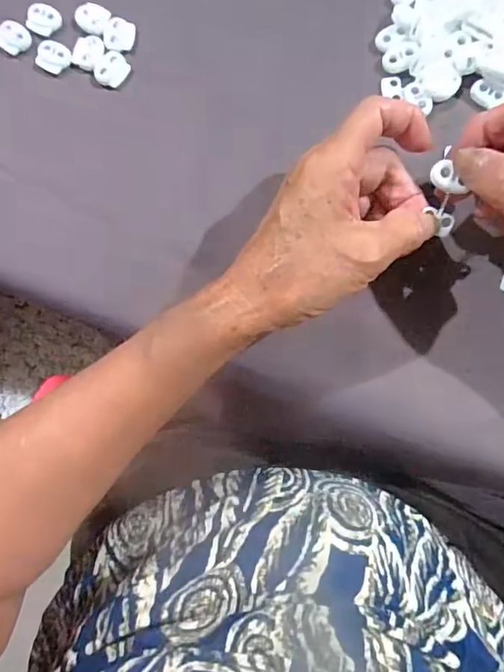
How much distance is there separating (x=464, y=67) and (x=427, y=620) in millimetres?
315

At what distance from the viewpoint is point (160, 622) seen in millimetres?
253

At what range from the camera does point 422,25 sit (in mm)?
302

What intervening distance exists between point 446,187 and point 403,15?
13.5 centimetres

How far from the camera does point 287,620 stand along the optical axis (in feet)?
0.79

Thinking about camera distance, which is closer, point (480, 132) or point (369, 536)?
point (480, 132)

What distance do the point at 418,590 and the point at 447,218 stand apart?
0.20 m

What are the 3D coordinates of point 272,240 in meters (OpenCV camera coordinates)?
(0.010, -0.044, 0.230)

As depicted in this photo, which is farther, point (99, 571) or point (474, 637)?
point (99, 571)

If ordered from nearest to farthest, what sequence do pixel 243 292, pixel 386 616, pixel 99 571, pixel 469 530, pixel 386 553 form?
1. pixel 243 292
2. pixel 386 616
3. pixel 386 553
4. pixel 99 571
5. pixel 469 530

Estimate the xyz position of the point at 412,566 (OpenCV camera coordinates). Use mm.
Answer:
(90, 129, 277)

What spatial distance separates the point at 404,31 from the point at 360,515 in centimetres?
29.8

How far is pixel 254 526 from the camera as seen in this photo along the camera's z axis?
0.29 metres

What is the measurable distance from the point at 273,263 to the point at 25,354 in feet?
2.27

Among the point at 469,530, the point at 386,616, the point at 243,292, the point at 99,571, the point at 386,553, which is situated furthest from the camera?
the point at 469,530

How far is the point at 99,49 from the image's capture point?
1.033 feet

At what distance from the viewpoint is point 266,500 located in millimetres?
305

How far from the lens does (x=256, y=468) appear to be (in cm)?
34.6

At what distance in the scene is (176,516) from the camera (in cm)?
32.1

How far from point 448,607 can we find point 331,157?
0.797 feet

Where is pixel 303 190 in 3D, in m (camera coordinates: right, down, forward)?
(0.024, -0.067, 0.228)

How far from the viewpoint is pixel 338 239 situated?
0.731 ft

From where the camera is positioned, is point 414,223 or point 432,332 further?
point 432,332
